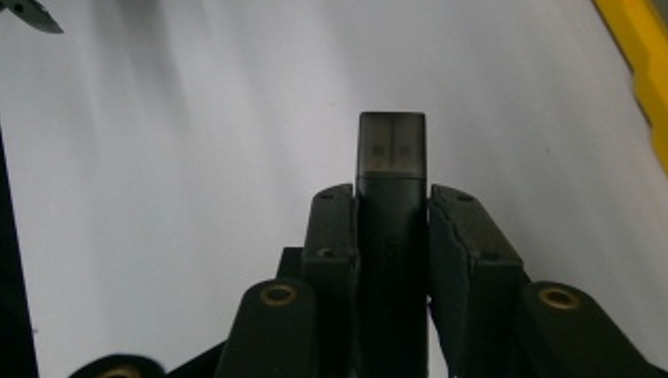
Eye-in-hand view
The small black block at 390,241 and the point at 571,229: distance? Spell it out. six inches
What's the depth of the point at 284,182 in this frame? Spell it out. nine inches
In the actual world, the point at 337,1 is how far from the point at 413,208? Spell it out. seven inches
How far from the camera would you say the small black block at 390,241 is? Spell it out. four inches
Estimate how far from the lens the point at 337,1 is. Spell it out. ten inches
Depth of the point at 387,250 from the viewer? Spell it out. four inches
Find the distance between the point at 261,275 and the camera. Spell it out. eight inches
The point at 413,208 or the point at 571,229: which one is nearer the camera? the point at 413,208
